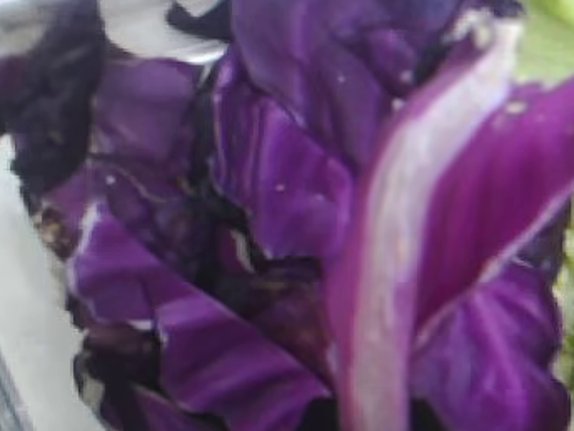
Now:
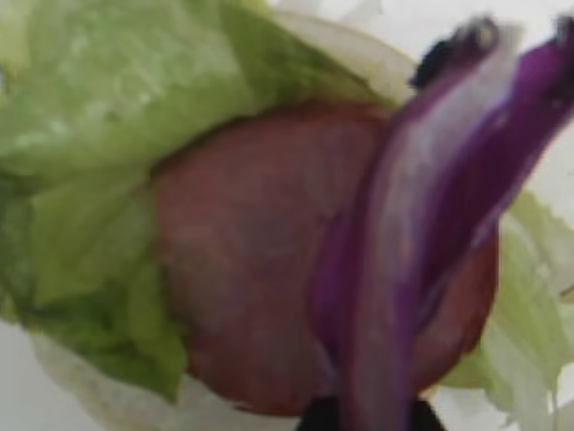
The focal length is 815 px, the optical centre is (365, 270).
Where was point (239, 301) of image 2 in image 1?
out of view
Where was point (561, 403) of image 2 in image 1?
out of view
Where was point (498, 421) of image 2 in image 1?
out of view
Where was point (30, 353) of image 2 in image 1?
out of view
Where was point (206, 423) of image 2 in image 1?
out of view
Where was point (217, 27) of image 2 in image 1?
out of view
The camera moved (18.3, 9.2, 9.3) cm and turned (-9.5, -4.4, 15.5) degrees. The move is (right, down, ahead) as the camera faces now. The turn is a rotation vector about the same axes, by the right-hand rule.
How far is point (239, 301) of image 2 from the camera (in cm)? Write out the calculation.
In image 1: out of view, so can't triangulate
Depth ≈ 14.5 cm
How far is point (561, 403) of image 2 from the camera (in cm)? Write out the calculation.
In image 1: out of view, so can't triangulate
Depth ≈ 20.1 cm
